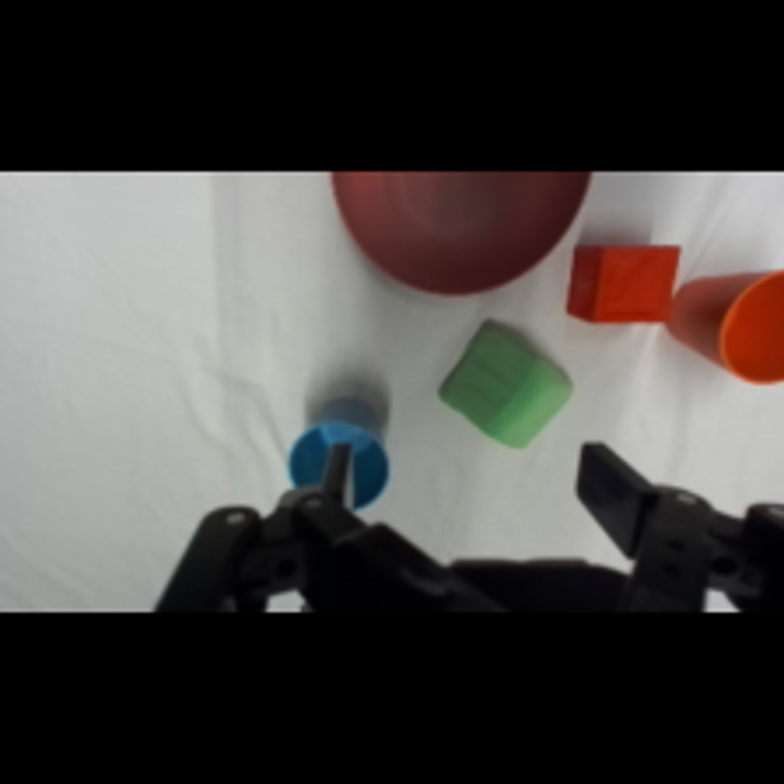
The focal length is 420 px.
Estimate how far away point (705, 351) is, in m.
0.341
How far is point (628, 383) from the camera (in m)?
0.401
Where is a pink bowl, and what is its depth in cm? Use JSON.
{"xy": [460, 225], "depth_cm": 35.2}
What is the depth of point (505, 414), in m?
0.360
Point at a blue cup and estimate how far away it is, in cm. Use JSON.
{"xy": [372, 467], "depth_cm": 37.2}
